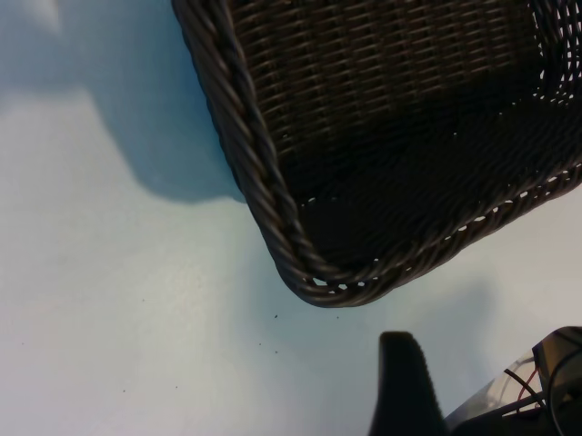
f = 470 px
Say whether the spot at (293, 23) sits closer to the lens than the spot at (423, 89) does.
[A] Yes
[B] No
A
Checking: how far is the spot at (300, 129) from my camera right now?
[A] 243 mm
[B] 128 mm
A
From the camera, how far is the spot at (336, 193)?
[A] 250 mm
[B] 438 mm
A
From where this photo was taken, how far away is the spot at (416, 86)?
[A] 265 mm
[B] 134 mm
A
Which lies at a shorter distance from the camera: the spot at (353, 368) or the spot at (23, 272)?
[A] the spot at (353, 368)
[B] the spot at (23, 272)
B
